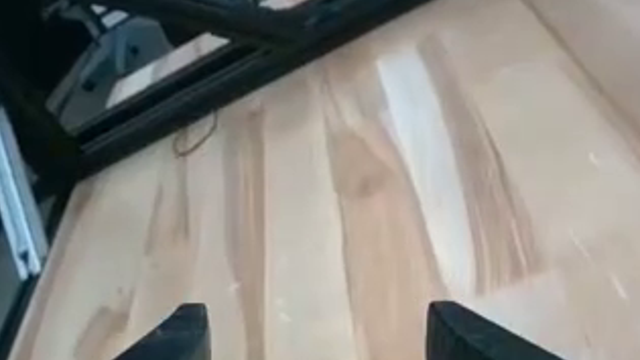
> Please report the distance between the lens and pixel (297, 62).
512 millimetres
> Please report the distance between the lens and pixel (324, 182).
380 millimetres
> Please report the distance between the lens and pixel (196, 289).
358 millimetres
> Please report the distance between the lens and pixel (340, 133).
412 millimetres
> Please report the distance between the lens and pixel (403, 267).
299 millimetres
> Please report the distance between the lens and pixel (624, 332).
227 millimetres
